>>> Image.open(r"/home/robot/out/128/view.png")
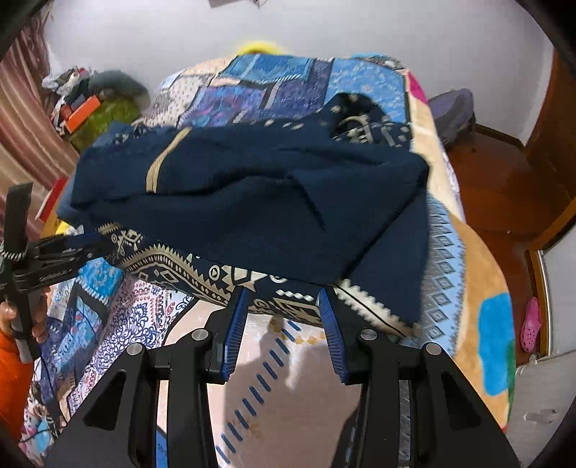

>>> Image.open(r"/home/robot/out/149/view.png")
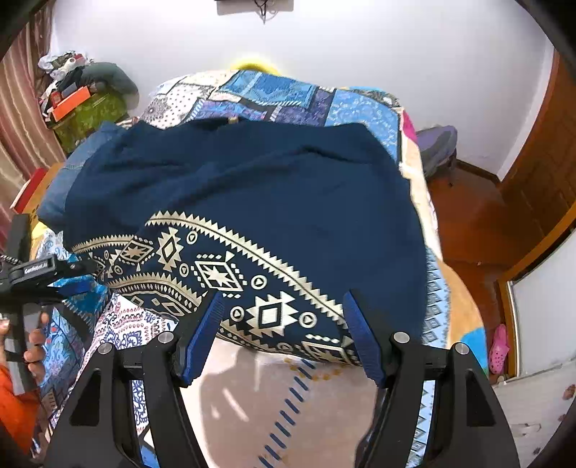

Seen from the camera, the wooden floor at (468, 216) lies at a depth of 39.9 inches.
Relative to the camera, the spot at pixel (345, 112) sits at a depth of 18.5 inches.
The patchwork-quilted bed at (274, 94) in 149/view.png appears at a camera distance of 19.3 inches.
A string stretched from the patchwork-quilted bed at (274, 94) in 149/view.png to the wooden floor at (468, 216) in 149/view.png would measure 51.8 inches.
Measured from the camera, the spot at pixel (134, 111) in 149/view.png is 47.4 inches away.
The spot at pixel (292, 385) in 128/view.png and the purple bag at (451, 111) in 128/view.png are 52.6 inches apart.
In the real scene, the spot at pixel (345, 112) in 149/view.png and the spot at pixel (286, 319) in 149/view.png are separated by 20.3 inches, point to point.
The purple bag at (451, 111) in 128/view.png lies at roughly 30.1 inches from the camera.
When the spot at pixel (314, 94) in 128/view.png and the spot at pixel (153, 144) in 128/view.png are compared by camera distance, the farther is the spot at pixel (314, 94) in 128/view.png.
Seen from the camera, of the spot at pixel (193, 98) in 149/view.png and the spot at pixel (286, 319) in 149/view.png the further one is the spot at pixel (193, 98) in 149/view.png.
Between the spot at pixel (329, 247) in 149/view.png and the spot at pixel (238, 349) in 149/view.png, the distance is 4.4 inches.
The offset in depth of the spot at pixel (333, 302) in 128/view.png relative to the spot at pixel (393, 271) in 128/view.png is -1.0 inches.
